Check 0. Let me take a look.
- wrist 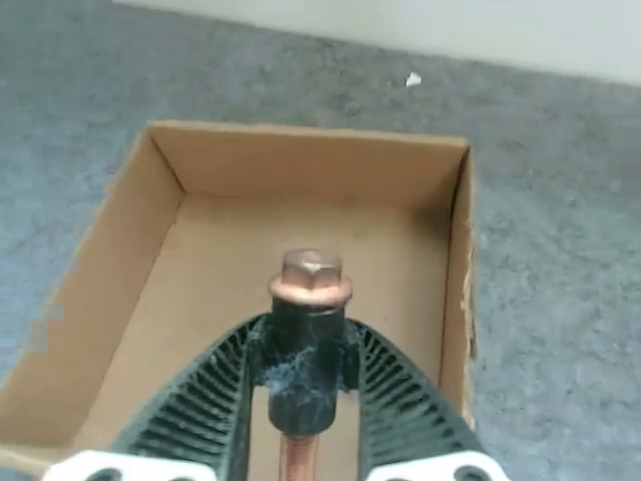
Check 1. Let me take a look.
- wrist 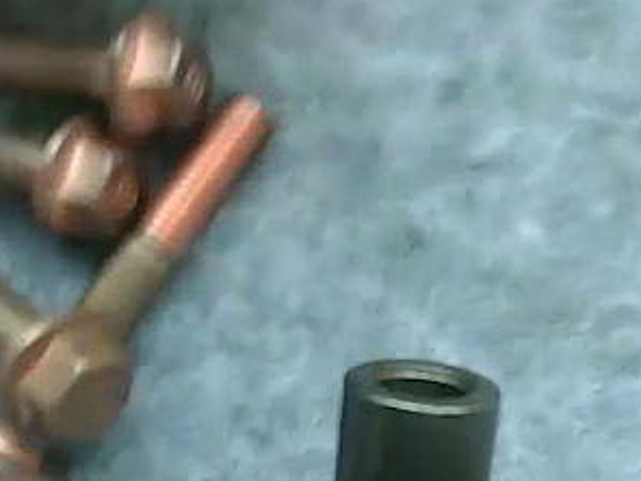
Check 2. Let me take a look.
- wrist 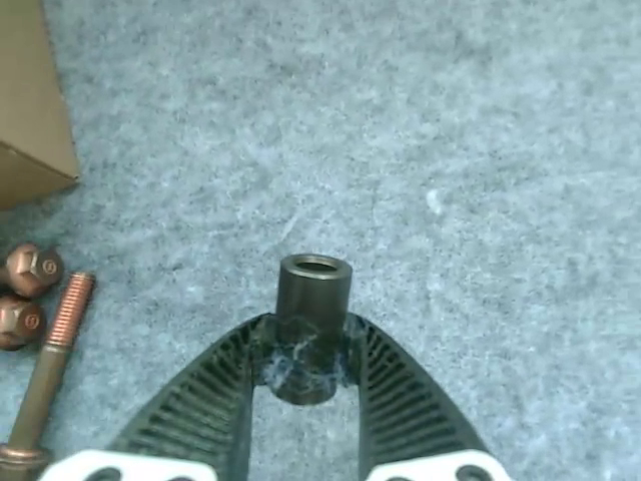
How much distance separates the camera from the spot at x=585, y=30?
17.1 centimetres
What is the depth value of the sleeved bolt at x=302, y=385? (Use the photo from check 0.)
10.7 centimetres
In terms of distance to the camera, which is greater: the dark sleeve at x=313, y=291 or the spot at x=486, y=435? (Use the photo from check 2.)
the spot at x=486, y=435
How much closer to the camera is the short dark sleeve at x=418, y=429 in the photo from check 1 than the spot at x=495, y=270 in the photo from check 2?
6.1 centimetres
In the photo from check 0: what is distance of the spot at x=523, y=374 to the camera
18.9 centimetres
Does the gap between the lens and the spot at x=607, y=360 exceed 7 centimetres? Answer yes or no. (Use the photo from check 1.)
yes
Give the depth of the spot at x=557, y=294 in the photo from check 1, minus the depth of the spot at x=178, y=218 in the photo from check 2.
-2.6 centimetres
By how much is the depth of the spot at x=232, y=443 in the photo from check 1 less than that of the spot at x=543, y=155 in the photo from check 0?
8.7 centimetres
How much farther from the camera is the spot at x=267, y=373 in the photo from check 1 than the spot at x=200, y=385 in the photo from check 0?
6.9 centimetres
